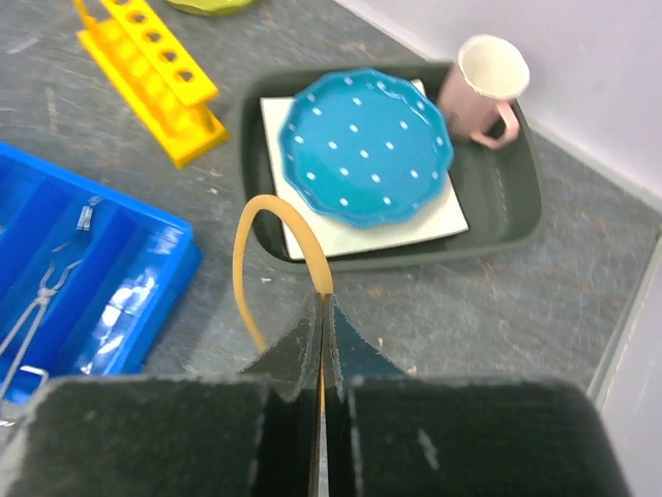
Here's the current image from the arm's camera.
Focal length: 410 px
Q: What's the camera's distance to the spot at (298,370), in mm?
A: 80 millimetres
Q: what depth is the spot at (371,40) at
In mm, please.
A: 589 millimetres
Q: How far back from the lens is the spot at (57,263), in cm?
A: 44.0 centimetres
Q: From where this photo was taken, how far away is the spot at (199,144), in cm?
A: 49.3 centimetres
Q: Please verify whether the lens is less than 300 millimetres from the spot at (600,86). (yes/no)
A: No
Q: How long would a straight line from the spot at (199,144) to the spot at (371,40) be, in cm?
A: 30.0 centimetres
